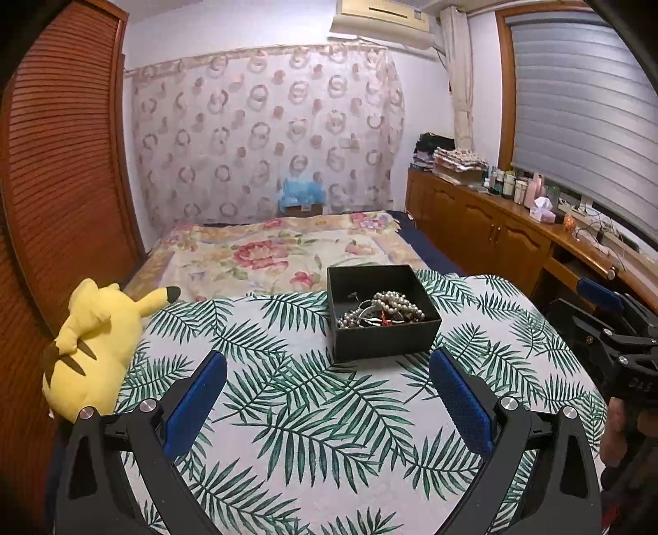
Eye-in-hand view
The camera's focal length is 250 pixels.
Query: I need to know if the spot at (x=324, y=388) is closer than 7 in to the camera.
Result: No
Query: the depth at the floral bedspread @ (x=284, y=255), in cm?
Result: Around 112.4 cm
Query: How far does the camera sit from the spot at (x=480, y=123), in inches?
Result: Around 60.1 in
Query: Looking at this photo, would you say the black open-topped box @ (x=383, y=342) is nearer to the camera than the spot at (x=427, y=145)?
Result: Yes
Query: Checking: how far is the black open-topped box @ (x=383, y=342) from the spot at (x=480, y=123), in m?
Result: Around 2.210 m
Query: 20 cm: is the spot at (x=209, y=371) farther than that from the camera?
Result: No
